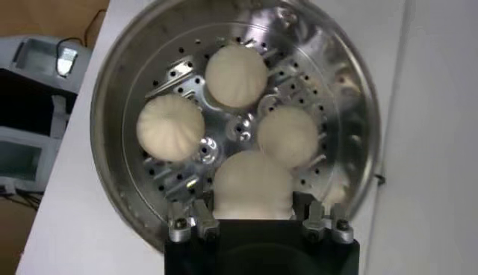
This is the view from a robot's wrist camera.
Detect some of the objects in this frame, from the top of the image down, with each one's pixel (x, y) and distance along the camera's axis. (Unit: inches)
- round metal steamer: [314, 68], 13.2 in
- gray electronic device: [42, 77], 34.6 in

